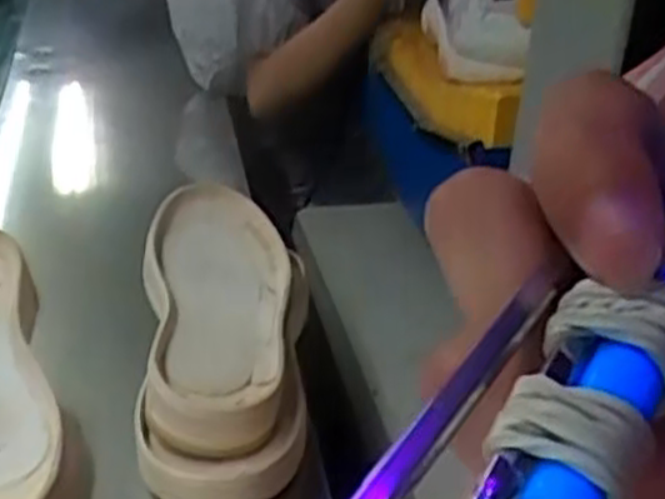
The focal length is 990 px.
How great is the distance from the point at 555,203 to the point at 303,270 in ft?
1.714

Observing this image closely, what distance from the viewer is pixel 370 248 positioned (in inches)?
38.34

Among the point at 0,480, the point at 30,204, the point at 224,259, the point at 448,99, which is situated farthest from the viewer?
the point at 30,204

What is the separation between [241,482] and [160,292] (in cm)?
15.4

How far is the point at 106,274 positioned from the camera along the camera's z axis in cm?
159.4

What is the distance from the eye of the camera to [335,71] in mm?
1042

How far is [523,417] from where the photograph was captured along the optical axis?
0.114 metres

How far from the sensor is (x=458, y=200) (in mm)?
152

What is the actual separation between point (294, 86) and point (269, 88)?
0.027 metres

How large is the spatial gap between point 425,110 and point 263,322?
0.212 meters

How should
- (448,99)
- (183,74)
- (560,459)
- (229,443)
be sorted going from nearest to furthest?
(560,459)
(229,443)
(448,99)
(183,74)

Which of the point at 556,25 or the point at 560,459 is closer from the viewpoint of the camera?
the point at 560,459

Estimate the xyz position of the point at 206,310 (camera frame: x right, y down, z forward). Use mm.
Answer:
(-74, 36, 581)

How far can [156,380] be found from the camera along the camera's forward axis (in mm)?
494

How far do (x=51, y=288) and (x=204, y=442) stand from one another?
1101mm

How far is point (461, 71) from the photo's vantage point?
70.4cm

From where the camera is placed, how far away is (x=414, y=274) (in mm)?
1002

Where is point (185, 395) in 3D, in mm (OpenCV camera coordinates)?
(-75, 75, 502)

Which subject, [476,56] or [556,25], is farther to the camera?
[476,56]

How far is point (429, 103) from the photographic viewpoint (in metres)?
0.699

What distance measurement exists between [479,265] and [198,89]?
2.954ft

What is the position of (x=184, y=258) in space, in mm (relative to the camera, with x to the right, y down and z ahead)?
(-92, 6, 616)
